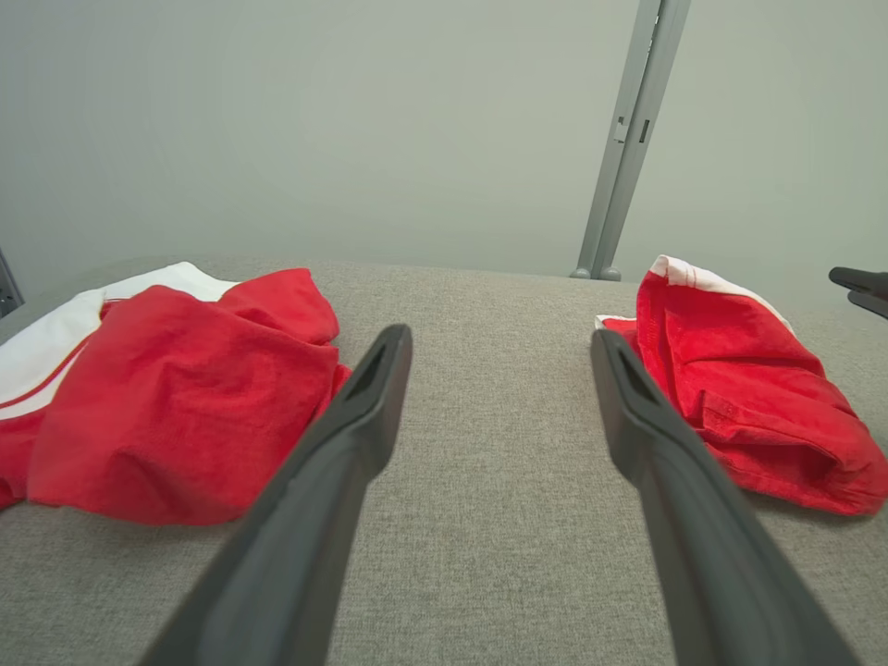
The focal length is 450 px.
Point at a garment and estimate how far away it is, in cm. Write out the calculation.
Pixel: (736, 373)
Edges: (648, 273), (860, 514)
Span in the image = sqrt((860 - 648)**2 + (514 - 273)**2) = 321 px
Real span ~ 17.3 cm
Distance = focal length * real span / span in the image = 450 * 17.3 / 321 = 24.3 cm
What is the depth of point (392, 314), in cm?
34.4
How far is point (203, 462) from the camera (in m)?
0.170
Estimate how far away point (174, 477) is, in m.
0.158
